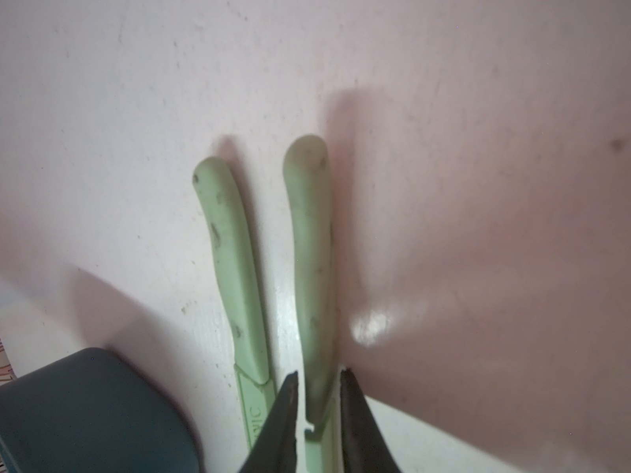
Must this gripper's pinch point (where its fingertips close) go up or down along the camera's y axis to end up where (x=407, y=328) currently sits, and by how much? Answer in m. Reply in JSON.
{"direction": "up", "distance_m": 0.023}

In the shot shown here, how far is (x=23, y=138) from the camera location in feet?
0.695

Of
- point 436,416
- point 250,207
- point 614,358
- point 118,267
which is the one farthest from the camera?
point 118,267

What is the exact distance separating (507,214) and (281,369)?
0.104m

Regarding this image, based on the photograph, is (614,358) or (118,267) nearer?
(614,358)

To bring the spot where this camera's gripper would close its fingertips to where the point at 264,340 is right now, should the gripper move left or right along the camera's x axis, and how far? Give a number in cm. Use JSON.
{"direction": "left", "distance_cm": 2.6}

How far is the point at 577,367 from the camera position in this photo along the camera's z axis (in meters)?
0.063

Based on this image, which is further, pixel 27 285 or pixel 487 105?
pixel 27 285

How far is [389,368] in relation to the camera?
9.1 cm

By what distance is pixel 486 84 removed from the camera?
0.195 ft

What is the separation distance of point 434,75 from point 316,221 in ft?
0.149

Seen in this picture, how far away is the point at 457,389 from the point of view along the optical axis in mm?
81

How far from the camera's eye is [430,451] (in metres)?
0.090

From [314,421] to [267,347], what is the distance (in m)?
0.038

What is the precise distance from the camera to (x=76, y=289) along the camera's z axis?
232mm

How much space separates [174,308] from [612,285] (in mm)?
179

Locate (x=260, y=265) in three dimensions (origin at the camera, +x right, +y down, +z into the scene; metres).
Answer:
(-0.023, 0.011, 0.113)

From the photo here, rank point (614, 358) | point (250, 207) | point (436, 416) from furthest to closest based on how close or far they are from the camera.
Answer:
point (250, 207), point (436, 416), point (614, 358)

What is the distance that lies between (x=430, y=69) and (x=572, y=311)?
0.064m

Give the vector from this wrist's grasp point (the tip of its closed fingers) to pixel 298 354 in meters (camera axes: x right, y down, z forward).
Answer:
(-0.011, -0.004, 0.018)

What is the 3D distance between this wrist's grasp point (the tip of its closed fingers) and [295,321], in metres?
0.026

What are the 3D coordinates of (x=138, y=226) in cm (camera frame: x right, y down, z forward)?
(-9.9, -0.5, 15.2)

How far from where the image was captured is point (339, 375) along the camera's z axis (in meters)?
0.099

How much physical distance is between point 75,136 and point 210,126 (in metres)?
0.122

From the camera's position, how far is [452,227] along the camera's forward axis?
0.232 feet

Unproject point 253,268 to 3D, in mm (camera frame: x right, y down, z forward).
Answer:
(-25, 12, 106)
